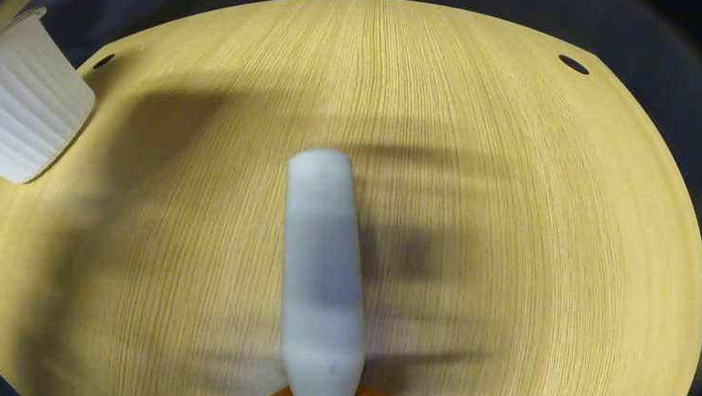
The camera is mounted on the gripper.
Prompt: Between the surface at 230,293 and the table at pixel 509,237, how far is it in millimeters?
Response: About 170mm, straight-line.

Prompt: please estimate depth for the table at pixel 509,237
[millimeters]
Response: About 174mm from the camera.

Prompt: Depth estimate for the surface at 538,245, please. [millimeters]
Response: 171mm or so.

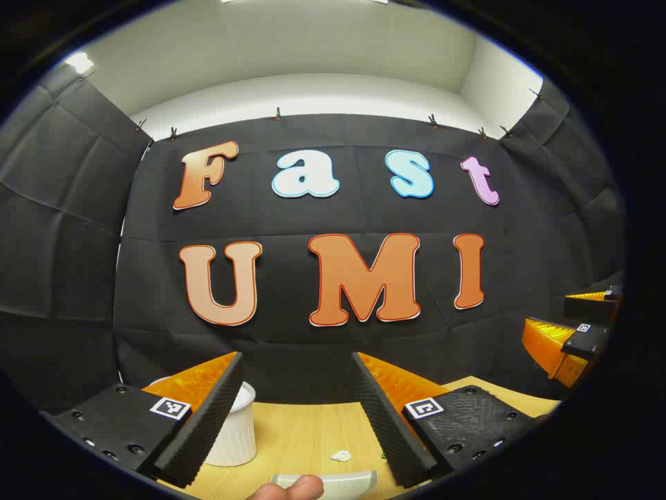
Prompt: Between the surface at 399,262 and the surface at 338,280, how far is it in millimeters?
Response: About 188mm, straight-line.

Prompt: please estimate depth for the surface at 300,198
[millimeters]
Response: About 657mm from the camera.

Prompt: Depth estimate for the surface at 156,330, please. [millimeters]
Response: 475mm or so.

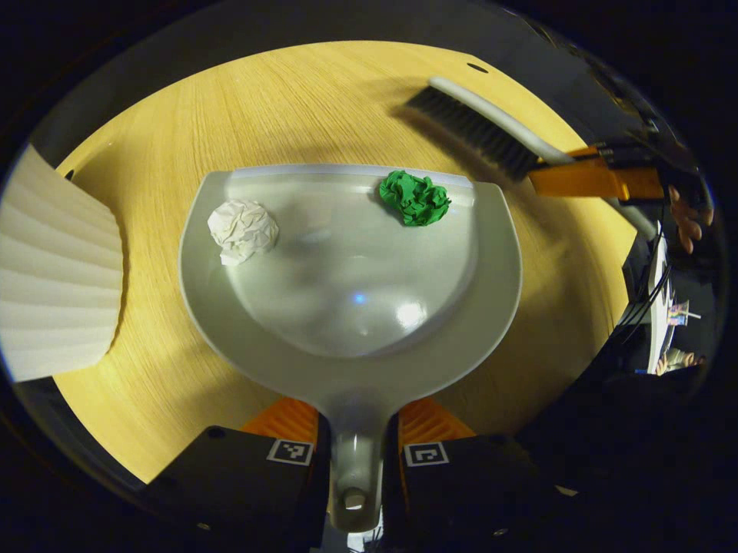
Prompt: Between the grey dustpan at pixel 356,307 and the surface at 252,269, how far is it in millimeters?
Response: About 80mm, straight-line.

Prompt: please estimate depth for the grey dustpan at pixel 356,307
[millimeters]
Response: About 166mm from the camera.

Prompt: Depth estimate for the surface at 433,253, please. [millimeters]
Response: 176mm or so.

